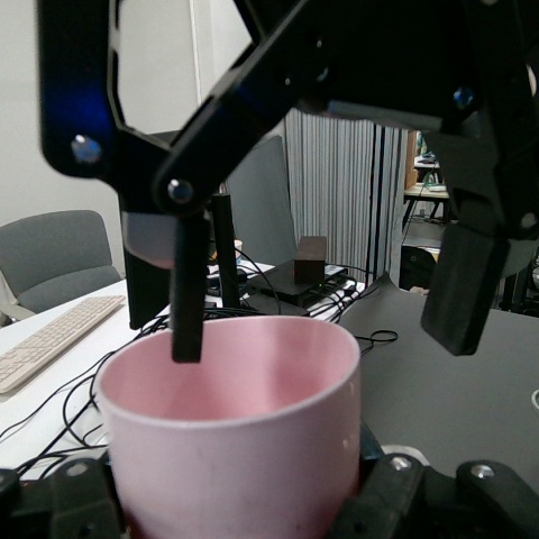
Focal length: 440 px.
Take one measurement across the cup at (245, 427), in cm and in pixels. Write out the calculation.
True size ≈ 6.1 cm
Endpoints: (106, 427), (359, 427)
Apparent size = 359 − 106 = 253 px
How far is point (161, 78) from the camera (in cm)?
224.6
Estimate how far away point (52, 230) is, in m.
1.757
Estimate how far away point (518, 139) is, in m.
0.118
